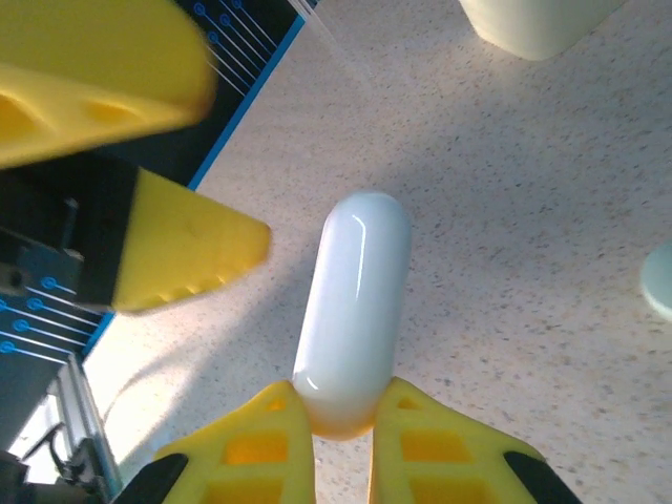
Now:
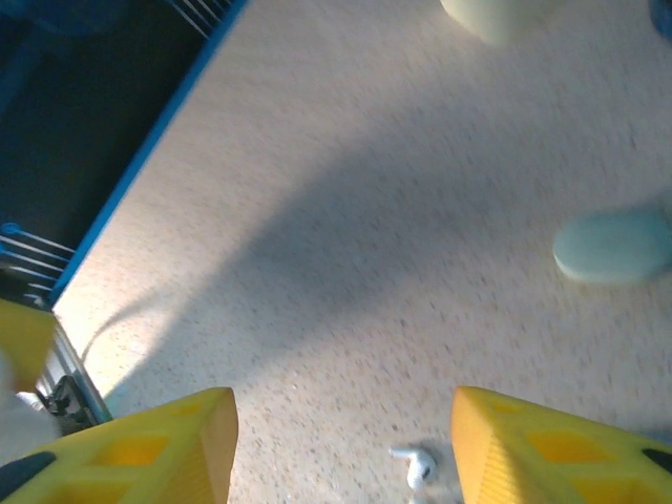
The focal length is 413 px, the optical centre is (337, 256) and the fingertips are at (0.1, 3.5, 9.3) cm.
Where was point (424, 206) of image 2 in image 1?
[468, 242]
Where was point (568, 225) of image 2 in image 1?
[659, 254]
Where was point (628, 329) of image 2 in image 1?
out of view
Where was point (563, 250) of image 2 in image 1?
[656, 285]
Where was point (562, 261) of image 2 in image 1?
[656, 297]
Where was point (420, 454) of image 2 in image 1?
out of view
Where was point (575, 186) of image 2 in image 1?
[660, 206]
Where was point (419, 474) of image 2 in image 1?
out of view
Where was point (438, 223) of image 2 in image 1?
[485, 259]
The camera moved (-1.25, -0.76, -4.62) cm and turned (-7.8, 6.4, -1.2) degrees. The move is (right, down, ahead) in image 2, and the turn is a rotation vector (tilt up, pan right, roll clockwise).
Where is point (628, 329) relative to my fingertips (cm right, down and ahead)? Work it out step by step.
In image 1: out of view, so can't triangulate
Depth ≈ 23.7 cm
Right of the camera ≈ 16.9 cm
Down from the camera ≈ 4.3 cm
From the fingertips = (right, down, depth) - fingertips = (16.9, 4.3, 23.7) - (0.1, 3.5, 9.3) = (16.8, 0.8, 14.4) cm
If I closed now, would that point be between the fingertips? no
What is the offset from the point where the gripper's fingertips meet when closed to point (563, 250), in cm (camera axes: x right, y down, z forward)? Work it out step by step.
In image 1: (656, 285)
Lens distortion: small
Corrected for the turn = (656, 285) rotated by (7.8, -6.4, 1.2) degrees = (588, 234)
Parallax in x = 588 - 563 = 25 px
Pixels from centre = 588 - 337 = 251 px
Depth = (focal length × move right - pixels from centre × move ahead) / parallax = (413 × (-1.25) - 251 × (-4.62)) / 25 = (-516.25 - (-1159.62)) / 25 = 643.37 / 25 = 25.7 cm
Right of the camera ≈ 14.2 cm
Down from the camera ≈ -0.4 cm
From the fingertips = (right, down, depth) - fingertips = (14.2, -0.4, 25.7) - (0.1, 3.5, 9.3) = (14.1, -3.9, 16.4) cm
If I closed now, would that point be between the fingertips? no
